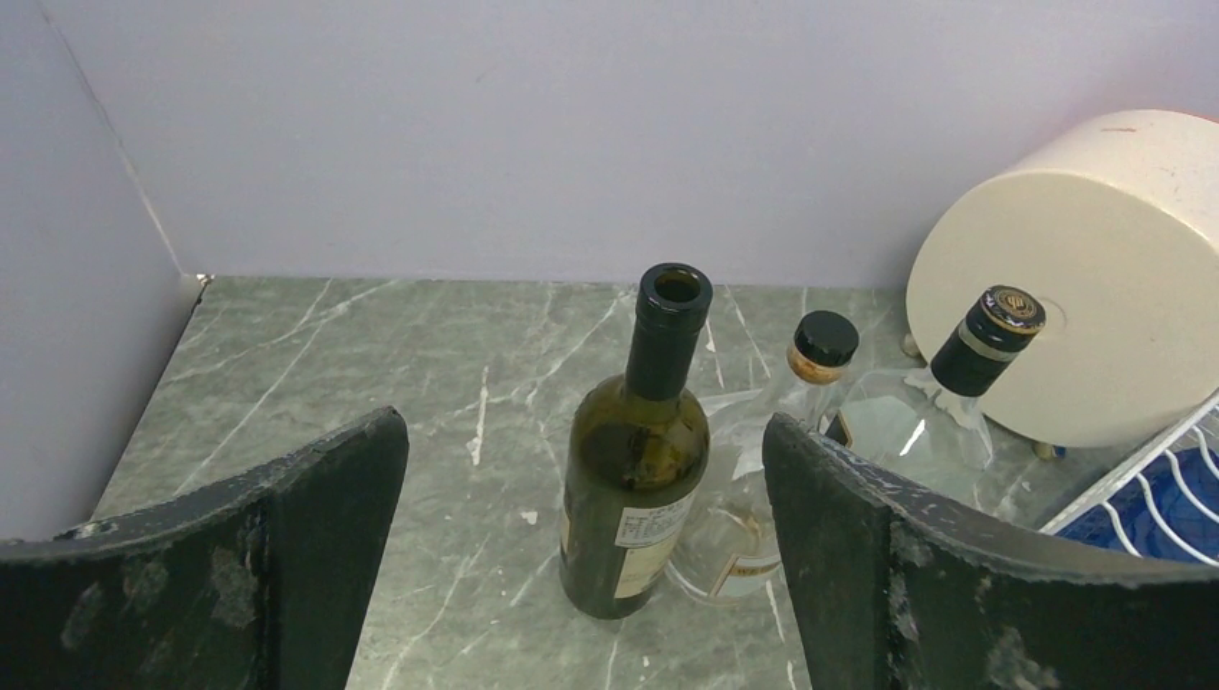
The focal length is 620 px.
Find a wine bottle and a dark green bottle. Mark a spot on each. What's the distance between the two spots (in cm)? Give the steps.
Wine bottle: pixel (725, 554), depth ≈ 39.4 cm
Dark green bottle: pixel (637, 452), depth ≈ 30.1 cm
Offset in the image plane ≈ 10.1 cm
Depth offset = 39.4 - 30.1 = 9.3 cm
Distance = √(offset in the image plane² + depth offset²) = √(10.1² + 9.3²) = 13.7 cm
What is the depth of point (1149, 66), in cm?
53.9
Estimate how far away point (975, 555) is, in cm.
6.8
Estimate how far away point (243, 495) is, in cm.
8.8
